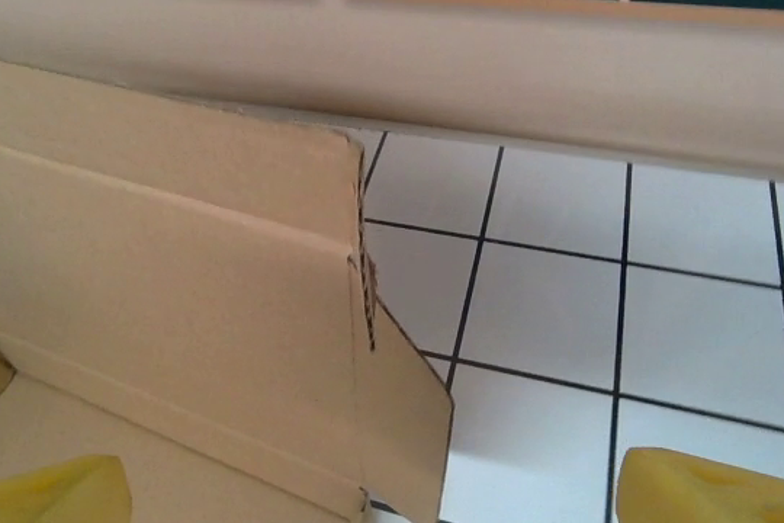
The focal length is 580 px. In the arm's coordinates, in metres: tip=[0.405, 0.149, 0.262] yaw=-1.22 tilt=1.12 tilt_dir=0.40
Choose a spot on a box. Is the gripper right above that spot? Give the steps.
Box: at (141, 250)
Going straight down, the gripper lands: below the picture
Offset right in the picture ≈ -0.092 m
Offset up in the picture ≈ 0.109 m
Picture right, in the arm's axes = (cos(yaw), sin(yaw)) = (cos(-1.22), sin(-1.22)) = (0.344, -0.939)
Picture up, in the arm's axes = (-sin(yaw), cos(yaw)) = (0.939, 0.344)
Move = offset right × picture right + offset up × picture up = -0.092 × (0.344, -0.939) + 0.109 × (0.939, 0.344) = (0.071, 0.124) m
New position = tip + move = (0.405, 0.149) + (0.071, 0.124) = (0.476, 0.273) m
Length of the move = √(0.071² + 0.124²) = 0.143 m
Lined up (within 0.02 m)? 0.143 ≥ 0.02, so no
